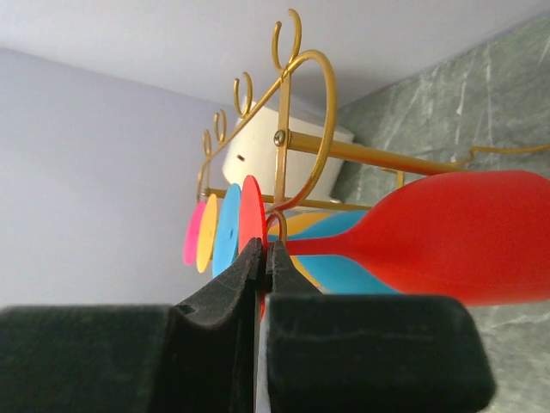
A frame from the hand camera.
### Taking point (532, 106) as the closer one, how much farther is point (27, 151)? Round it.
35 cm

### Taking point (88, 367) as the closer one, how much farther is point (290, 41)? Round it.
53 cm

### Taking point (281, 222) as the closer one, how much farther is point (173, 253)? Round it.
70 cm

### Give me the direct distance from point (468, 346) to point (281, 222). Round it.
13 cm

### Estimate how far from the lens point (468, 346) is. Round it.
3 cm

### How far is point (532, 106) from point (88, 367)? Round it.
50 cm

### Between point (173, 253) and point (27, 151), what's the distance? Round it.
40 cm

